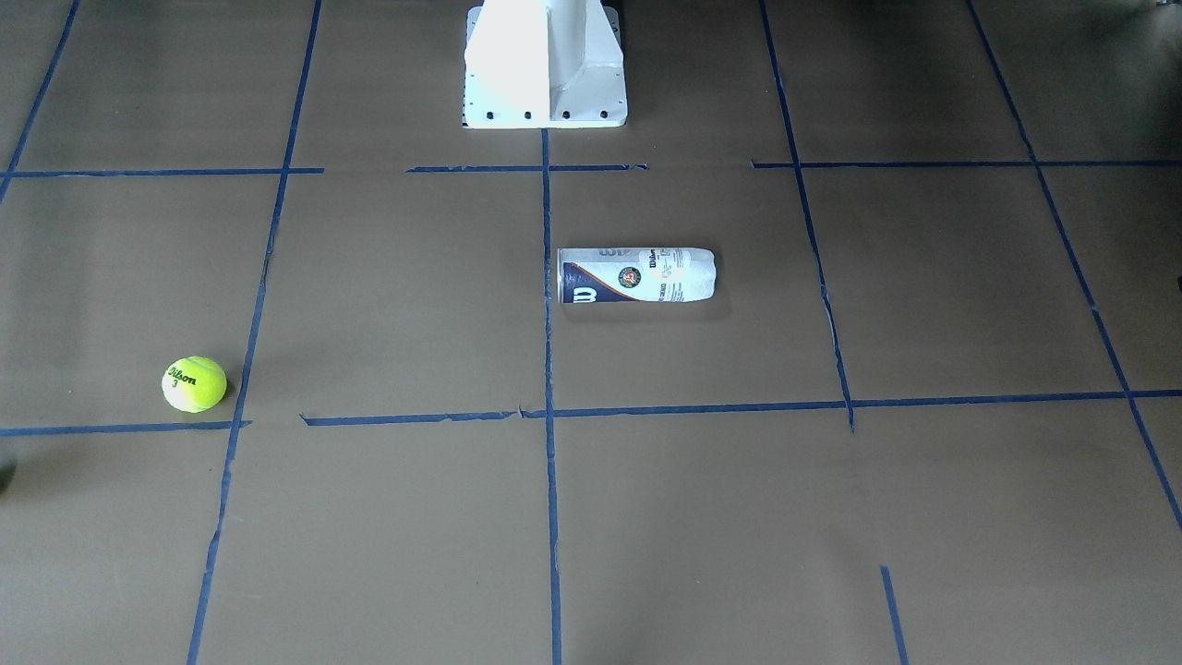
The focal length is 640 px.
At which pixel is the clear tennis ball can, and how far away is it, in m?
(584, 275), 0.843 m
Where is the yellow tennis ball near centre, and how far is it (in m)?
(190, 384), 0.767 m
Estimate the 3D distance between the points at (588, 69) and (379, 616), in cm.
86.4
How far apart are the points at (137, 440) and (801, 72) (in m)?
1.142
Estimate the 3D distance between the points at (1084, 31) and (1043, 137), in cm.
30.6
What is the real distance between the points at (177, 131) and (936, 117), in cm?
122.5
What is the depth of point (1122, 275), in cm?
96.3
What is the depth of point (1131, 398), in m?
0.881
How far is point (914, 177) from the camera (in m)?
1.018
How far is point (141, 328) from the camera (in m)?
0.855
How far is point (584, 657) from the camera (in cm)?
72.1
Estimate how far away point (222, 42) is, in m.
1.071
